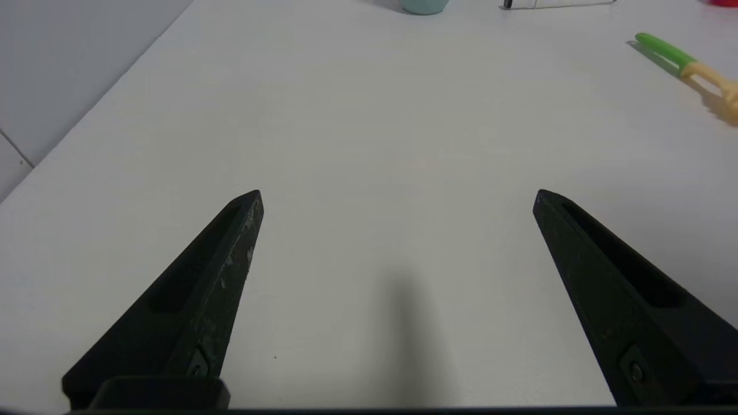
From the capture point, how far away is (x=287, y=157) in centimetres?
27.5

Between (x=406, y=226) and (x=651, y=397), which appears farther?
(x=406, y=226)

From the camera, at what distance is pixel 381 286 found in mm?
202

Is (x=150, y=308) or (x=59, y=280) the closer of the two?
(x=150, y=308)

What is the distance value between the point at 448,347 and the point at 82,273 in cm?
20.6

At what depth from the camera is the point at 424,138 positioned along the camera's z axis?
28.8cm

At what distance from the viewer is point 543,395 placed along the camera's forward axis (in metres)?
0.165

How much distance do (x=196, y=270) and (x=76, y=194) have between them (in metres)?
0.229

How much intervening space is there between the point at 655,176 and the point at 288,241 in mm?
255

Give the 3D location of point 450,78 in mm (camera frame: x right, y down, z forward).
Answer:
(80, -119, 351)

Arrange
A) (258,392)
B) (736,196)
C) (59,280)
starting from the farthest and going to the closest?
1. (736,196)
2. (59,280)
3. (258,392)

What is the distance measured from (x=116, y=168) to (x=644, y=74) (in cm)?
47.1

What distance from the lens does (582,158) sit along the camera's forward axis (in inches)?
10.67

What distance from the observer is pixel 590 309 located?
3.57 inches

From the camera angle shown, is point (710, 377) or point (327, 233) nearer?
point (710, 377)

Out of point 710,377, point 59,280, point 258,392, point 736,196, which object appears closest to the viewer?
point 710,377

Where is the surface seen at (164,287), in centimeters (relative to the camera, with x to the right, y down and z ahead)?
(-4.3, 1.8, 8.0)

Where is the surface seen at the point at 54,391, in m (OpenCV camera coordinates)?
(-0.141, 0.085, 0.167)

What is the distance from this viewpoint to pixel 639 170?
262 mm

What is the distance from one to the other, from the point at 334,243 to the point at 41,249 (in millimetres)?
175

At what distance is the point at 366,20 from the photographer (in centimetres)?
44.9

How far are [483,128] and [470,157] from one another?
40mm

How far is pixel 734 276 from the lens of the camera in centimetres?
20.4
